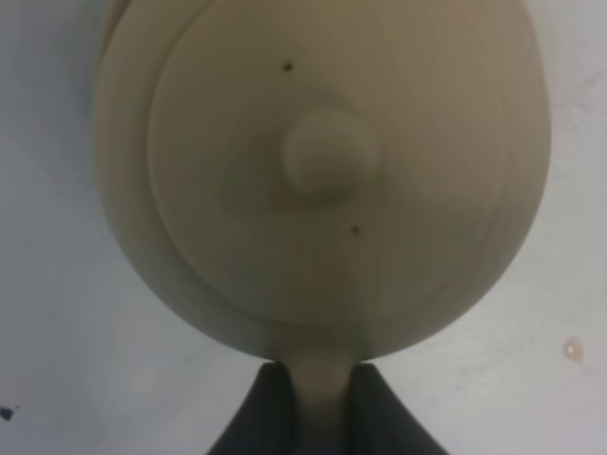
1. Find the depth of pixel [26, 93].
16.5 cm.
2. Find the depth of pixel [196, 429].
19.9 cm.
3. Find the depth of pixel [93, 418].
19.9 cm.
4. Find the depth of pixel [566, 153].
16.7 cm.
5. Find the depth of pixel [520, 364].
18.8 cm.
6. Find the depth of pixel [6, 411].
19.8 cm.
